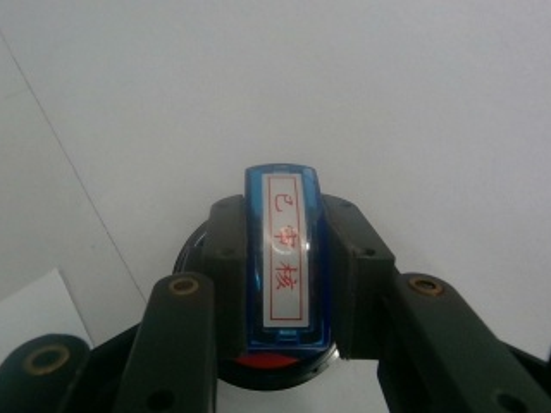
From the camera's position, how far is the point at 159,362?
0.050 m

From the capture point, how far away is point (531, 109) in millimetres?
201

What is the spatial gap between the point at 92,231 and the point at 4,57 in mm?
112

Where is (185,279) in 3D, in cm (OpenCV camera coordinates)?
(-1.7, 1.4, 7.0)

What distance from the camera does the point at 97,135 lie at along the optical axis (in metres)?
0.171

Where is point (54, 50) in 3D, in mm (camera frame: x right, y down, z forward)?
(-116, -82, 187)

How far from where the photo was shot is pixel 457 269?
0.163 m

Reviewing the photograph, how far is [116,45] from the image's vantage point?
19.2 cm

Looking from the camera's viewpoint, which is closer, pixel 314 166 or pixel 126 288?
pixel 126 288

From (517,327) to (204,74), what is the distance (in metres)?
0.180

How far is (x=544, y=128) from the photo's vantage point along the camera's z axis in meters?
0.197

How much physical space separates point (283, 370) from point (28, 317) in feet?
0.331

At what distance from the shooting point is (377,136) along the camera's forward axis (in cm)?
18.5

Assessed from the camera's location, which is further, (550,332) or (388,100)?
(388,100)

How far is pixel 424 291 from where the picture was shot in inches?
2.77

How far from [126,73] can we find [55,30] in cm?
5.1

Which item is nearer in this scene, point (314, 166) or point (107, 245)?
point (107, 245)

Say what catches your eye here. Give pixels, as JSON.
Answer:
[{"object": "blue stamp", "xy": [284, 258]}]
